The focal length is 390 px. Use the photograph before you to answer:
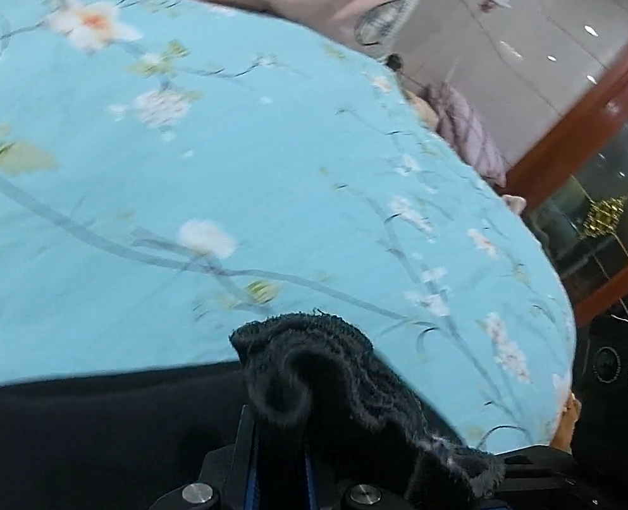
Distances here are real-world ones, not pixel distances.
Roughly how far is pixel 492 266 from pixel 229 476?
42.4 cm

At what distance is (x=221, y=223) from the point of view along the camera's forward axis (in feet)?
0.737

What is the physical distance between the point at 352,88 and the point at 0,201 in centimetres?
51.1

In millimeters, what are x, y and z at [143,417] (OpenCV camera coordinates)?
(-63, 59, 126)

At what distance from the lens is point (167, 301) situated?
0.565 feet

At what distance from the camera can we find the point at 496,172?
5.143ft

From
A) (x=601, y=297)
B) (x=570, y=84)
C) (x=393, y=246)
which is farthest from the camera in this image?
(x=601, y=297)

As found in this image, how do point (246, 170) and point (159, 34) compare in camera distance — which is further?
point (159, 34)

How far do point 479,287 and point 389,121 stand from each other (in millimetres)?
298

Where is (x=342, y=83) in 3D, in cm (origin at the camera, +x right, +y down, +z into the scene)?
(4.5, -25.5, 53.7)

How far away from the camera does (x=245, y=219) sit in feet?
0.779

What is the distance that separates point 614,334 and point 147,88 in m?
0.351

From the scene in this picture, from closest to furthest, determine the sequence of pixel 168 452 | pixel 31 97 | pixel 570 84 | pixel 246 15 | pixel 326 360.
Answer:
pixel 326 360 → pixel 168 452 → pixel 31 97 → pixel 246 15 → pixel 570 84

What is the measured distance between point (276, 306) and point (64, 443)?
0.128 metres

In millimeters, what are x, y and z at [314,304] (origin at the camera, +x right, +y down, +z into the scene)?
(0, 28, 220)

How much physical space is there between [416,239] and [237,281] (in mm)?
197

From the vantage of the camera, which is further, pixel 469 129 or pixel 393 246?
pixel 469 129

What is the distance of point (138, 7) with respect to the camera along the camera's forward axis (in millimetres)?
343

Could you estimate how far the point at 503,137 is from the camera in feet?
5.429

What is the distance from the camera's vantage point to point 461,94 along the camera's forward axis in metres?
1.539

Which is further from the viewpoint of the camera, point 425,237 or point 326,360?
point 425,237

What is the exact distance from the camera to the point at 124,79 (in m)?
0.264

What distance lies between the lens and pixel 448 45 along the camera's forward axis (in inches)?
53.64
